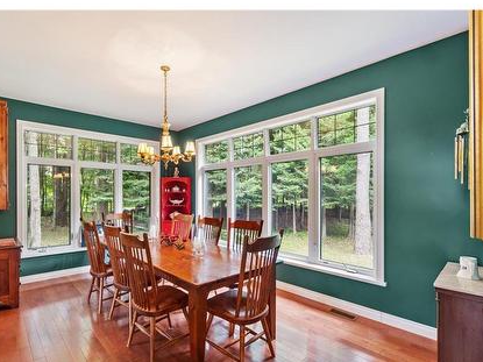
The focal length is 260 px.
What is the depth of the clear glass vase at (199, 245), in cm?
265.9
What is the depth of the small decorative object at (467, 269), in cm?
193.1
